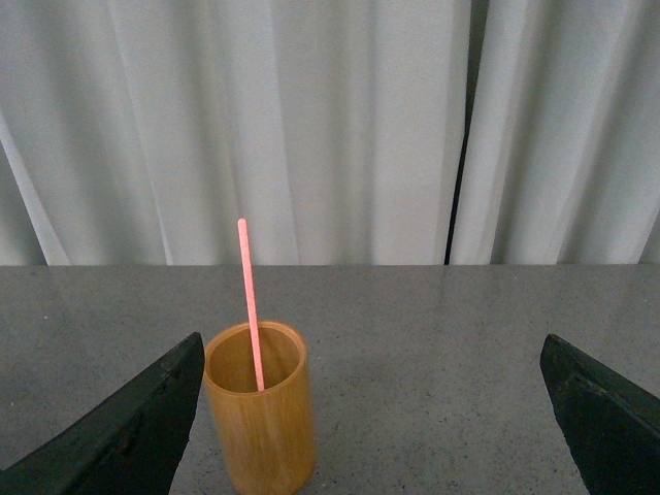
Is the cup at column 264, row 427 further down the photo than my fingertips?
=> Yes
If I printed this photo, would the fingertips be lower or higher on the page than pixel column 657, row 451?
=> Higher
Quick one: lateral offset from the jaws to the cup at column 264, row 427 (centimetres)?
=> Left 5.4 centimetres
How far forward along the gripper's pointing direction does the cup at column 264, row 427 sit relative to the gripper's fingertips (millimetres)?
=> 110 millimetres
